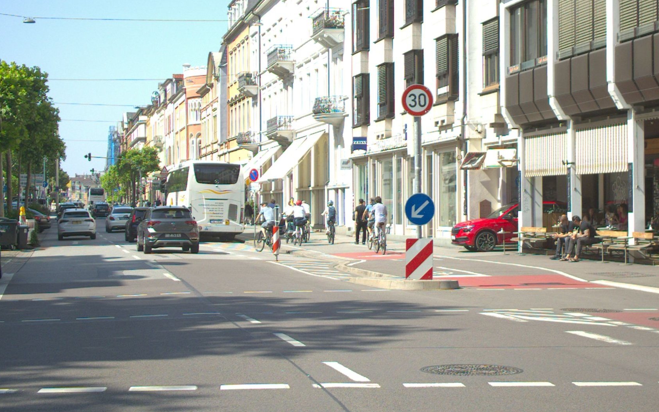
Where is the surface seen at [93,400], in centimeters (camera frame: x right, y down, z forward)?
(-176, 143, 1001)

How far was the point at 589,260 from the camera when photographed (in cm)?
3355

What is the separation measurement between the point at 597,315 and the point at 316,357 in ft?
20.6

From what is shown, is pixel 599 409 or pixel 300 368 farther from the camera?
pixel 300 368

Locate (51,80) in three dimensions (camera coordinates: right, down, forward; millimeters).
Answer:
(-11210, -5013, 54307)

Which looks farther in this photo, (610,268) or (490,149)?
(490,149)

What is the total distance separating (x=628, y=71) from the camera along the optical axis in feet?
105

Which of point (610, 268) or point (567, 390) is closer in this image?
point (567, 390)

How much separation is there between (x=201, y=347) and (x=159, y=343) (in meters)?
0.66

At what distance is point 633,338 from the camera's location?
14.9 metres

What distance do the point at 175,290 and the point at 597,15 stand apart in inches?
614

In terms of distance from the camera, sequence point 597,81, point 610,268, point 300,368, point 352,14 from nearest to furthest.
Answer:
point 300,368 → point 610,268 → point 597,81 → point 352,14

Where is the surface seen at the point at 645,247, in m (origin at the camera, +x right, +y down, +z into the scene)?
(7.43, 0.97, 31.54)

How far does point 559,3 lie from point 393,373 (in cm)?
2605

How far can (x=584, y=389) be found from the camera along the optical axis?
10624 millimetres

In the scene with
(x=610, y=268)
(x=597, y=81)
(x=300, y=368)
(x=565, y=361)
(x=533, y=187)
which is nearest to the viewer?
(x=300, y=368)

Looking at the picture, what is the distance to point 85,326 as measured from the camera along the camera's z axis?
16.7 metres

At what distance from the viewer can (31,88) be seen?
2075 inches

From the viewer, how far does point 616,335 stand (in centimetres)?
1530

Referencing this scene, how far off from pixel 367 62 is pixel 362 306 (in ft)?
135

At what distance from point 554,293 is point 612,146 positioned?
12.6 m

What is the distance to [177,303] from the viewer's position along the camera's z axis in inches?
808

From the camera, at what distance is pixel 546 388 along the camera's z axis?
418 inches
